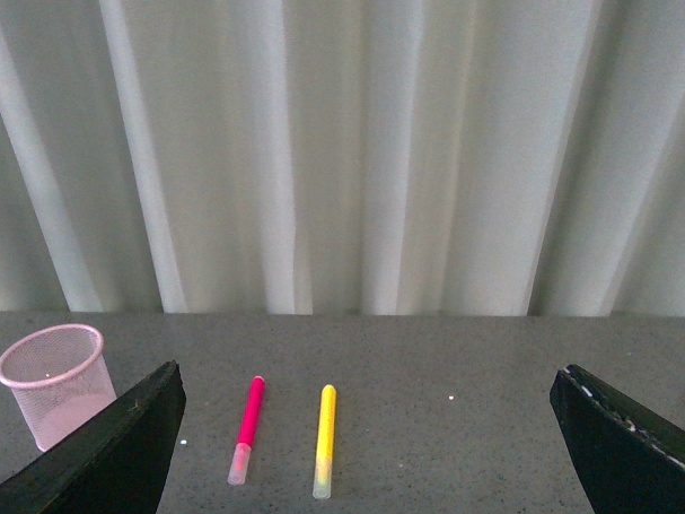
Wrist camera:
gripper centering move for the pink pen at (239, 463) = 0.088 meters left / 0.294 meters down
lateral correction for the cup at (38, 369) = left
gripper approach distance the pink pen at (239, 463) = 0.200 meters
